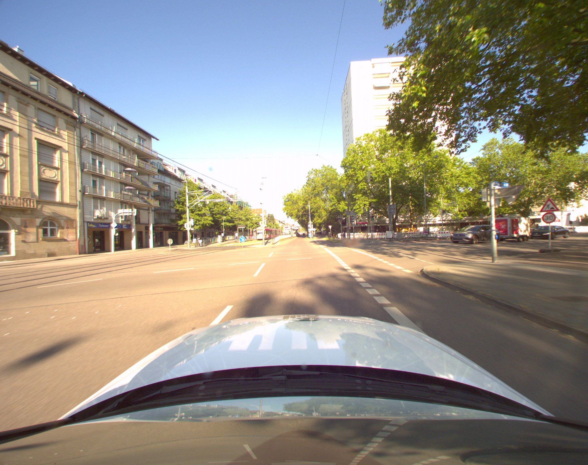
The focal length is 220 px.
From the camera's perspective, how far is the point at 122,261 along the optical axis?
45.3ft

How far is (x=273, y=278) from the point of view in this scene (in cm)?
698

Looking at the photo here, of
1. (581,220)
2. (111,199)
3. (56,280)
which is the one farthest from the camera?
(581,220)

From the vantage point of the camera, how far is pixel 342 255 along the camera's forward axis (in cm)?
1272

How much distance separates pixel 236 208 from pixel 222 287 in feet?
251

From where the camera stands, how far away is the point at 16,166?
19.9 m

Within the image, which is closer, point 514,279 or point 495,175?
point 514,279

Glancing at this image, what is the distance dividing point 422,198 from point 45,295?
37.5 m

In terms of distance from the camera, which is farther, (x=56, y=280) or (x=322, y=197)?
(x=322, y=197)

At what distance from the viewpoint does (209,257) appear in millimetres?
14282

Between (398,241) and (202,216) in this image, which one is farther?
(202,216)

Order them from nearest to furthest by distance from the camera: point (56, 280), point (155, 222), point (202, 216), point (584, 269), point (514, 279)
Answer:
point (514, 279) < point (584, 269) < point (56, 280) < point (155, 222) < point (202, 216)

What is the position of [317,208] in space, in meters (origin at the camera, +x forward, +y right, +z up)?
(63.55, 5.45, 6.50)

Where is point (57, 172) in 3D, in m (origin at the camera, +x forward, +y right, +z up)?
(23.16, -25.29, 6.05)

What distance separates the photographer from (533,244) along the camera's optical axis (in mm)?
17005

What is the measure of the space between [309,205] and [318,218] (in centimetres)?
542

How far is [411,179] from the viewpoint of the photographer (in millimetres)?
35790

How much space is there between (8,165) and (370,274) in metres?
31.3

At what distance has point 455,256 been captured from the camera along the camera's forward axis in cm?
1150

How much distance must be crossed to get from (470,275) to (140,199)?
48522 mm

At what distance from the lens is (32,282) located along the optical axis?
24.5 ft

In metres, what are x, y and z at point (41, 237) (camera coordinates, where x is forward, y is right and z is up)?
(21.50, -25.09, -0.64)

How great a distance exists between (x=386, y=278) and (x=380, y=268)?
187 cm
